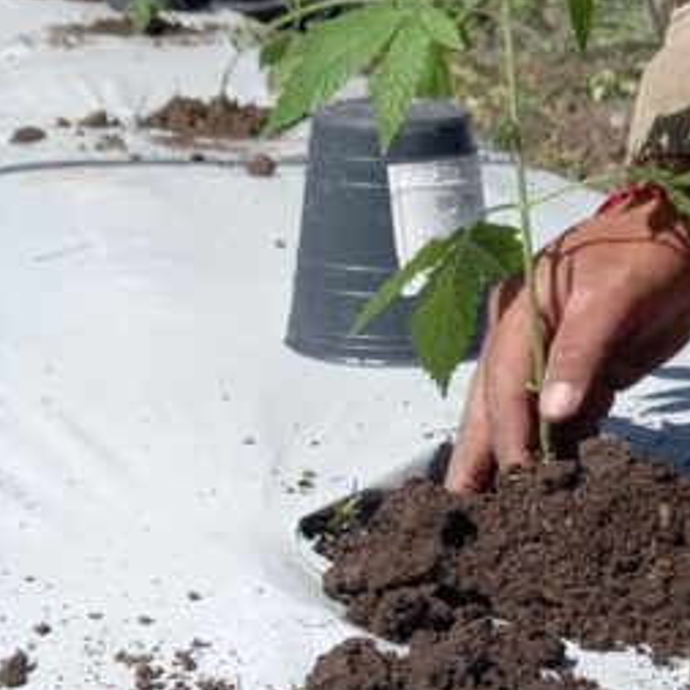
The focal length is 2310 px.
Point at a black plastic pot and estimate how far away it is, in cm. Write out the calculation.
Pixel: (375, 225)
Opposite edges: (325, 358), (421, 102)
Size in pixels = √((421 - 325)² + (358 - 102)²) = 273 px
Actual size ≈ 16.6 cm
Depth = focal length · actual size / size in pixels = 2310 · 16.6 / 273 = 140.5 cm
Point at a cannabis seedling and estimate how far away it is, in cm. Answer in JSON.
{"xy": [421, 69], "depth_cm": 111.6}
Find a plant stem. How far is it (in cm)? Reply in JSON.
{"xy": [522, 205], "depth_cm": 113.3}
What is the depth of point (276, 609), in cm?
111.1
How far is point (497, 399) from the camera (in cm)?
114.6
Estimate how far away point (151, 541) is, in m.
1.166
